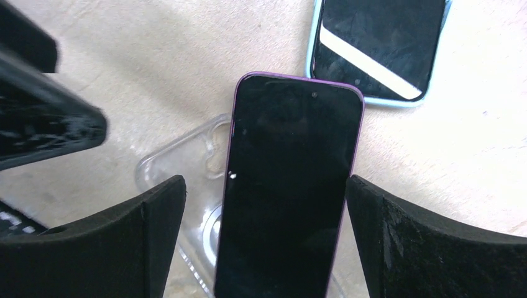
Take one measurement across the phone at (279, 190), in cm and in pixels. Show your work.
True size ≈ 6.7 cm
Edges: (225, 183), (343, 199)
Size in the image = √((343 − 225)² + (199 − 183)²) = 119 px
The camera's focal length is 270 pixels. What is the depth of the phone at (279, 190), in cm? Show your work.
Depth = focal length × true size ÷ size in the image = 270 × 6.7 ÷ 119 = 15.2 cm
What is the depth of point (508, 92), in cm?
16.7
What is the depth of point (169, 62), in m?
0.163
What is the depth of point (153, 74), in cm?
16.4
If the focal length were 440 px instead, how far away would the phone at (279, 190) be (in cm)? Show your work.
Depth = focal length × true size ÷ size in the image = 440 × 6.7 ÷ 119 = 24.8 cm
